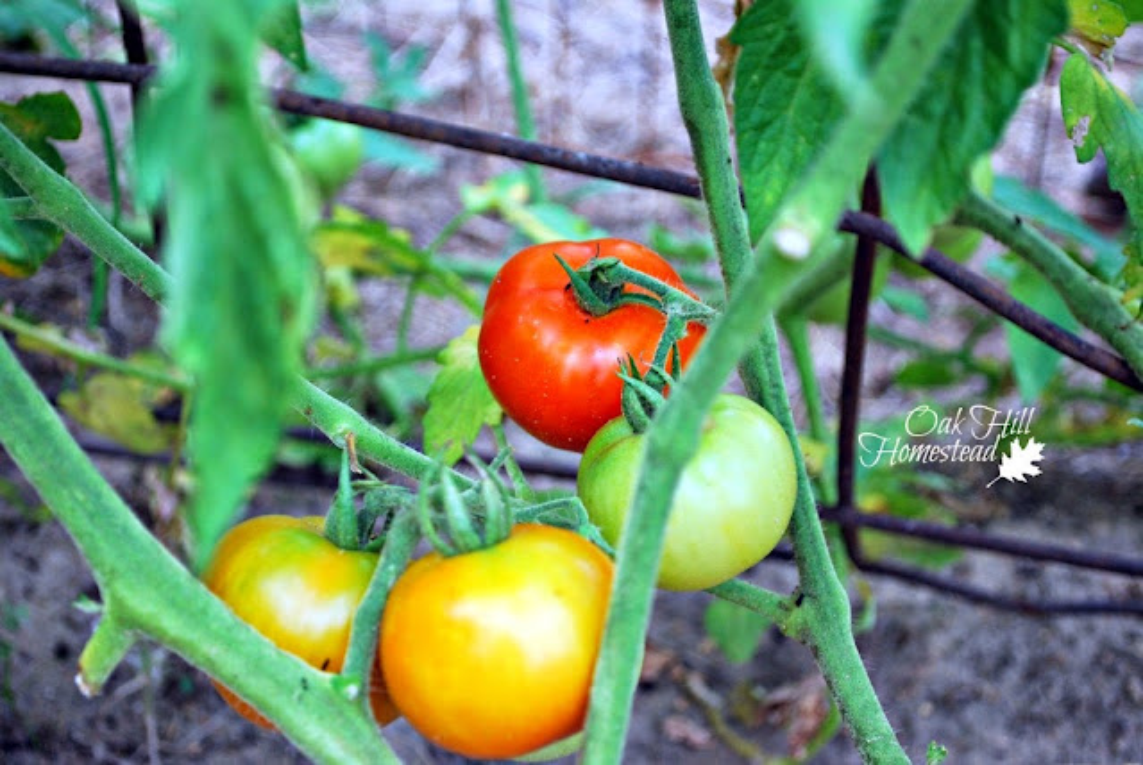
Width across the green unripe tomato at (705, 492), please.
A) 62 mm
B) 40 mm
A)
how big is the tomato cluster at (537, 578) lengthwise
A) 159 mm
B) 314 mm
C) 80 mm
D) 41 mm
A)
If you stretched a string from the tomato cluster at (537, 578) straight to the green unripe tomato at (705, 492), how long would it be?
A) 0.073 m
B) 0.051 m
A)
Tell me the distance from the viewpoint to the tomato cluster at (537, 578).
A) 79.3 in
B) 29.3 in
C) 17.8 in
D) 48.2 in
C)
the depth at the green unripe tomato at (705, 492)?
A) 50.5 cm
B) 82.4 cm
A)
